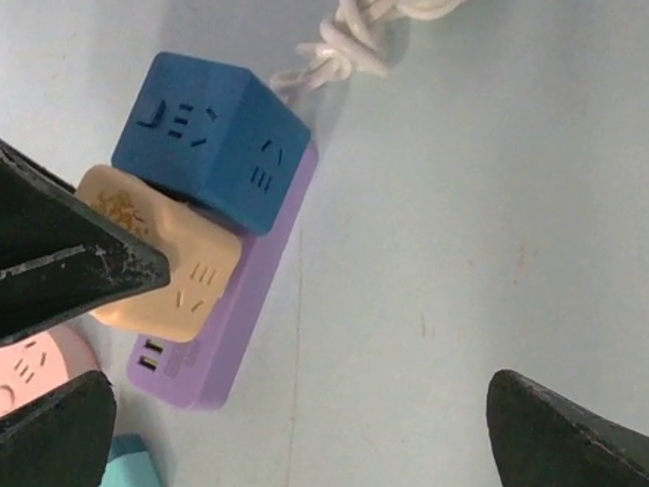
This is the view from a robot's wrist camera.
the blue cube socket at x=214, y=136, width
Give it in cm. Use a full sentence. The estimated width of the blue cube socket at x=214, y=136 is 8.0 centimeters.
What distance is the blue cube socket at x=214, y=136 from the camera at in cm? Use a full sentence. From where the picture was taken, the blue cube socket at x=214, y=136 is about 26.9 centimeters away.
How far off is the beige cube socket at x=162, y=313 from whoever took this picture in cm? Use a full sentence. The beige cube socket at x=162, y=313 is at a depth of 26.5 centimeters.
